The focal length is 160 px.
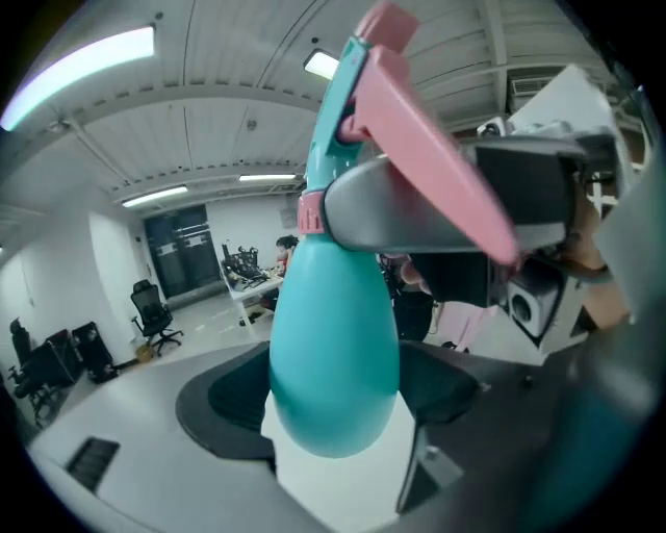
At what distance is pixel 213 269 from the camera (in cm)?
422.2

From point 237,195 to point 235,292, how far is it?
3737 millimetres

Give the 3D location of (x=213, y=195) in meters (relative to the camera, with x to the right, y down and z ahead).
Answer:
(-3.306, -1.981, 3.575)

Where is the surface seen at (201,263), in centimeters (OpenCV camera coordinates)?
(-396.9, -5.7, 397.6)

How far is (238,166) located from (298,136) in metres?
1.476

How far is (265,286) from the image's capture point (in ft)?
5.545

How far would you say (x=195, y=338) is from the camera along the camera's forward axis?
2.028 metres

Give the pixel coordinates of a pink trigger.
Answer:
(437,166)

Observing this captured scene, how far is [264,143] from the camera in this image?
2246 mm

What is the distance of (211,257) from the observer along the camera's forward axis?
13.632ft

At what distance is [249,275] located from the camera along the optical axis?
1684mm

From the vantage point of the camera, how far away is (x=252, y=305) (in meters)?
2.583

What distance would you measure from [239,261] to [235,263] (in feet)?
0.289

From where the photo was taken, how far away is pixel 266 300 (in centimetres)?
232.1
